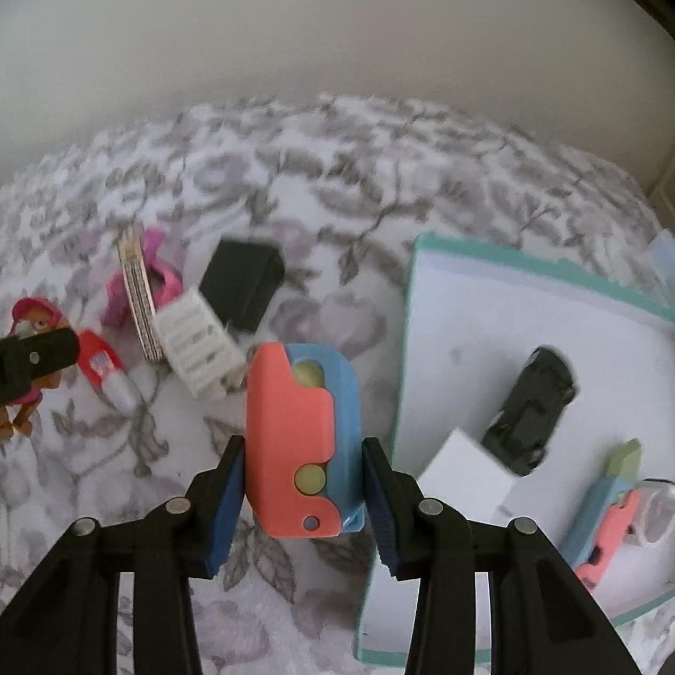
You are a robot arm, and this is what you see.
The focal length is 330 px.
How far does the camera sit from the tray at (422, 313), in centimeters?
around 18.4 cm
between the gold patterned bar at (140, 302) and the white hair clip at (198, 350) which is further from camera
the gold patterned bar
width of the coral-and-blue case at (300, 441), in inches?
around 1.5 in
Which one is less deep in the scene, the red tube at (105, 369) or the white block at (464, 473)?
the white block
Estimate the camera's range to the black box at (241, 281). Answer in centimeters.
around 18.1 cm
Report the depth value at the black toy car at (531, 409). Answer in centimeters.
around 13.0 cm
